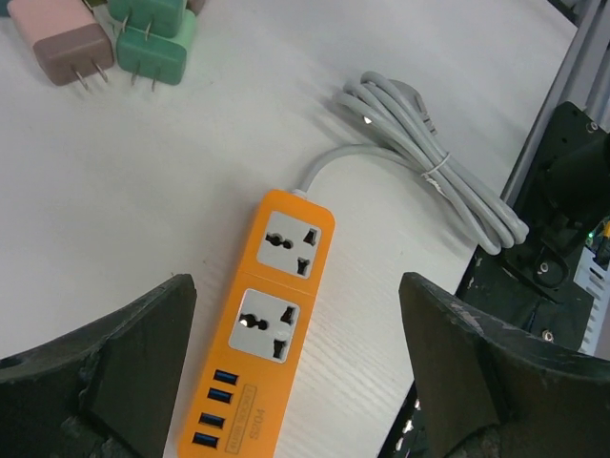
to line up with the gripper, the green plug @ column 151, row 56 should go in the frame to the right.
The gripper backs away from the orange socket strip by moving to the right.
